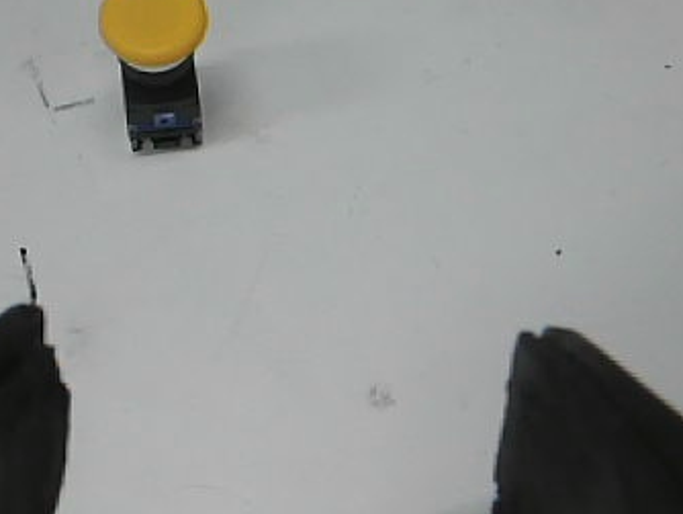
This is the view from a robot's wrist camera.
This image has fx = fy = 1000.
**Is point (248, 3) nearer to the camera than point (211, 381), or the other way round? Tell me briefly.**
Point (211, 381).

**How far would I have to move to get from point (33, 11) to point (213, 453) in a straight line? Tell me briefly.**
About 203 mm, straight-line.

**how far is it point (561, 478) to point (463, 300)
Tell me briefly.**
292 mm or so.

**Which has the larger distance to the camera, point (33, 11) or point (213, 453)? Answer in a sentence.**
It's point (33, 11).

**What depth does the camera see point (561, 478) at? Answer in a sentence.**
That's 105 mm.

